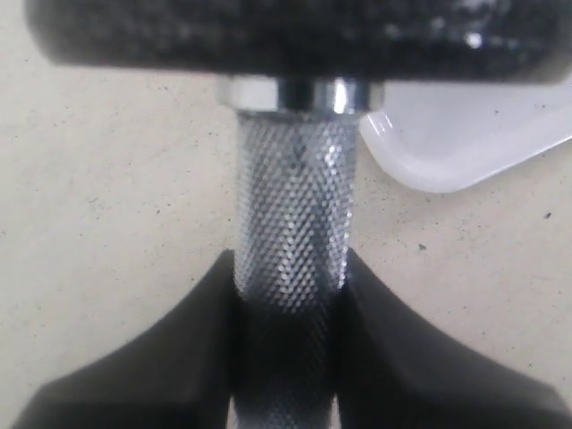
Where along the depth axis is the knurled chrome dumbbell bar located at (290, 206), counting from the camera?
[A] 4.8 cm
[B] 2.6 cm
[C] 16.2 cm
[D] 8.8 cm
D
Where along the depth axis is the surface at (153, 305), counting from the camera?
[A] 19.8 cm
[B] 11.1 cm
A
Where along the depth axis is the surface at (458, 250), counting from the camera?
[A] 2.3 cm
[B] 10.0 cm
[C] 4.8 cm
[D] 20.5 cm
D
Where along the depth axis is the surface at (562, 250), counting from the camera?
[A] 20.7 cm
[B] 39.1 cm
A
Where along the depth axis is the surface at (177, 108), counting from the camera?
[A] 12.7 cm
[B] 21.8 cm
B
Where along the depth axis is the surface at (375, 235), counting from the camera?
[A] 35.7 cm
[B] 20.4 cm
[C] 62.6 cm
B
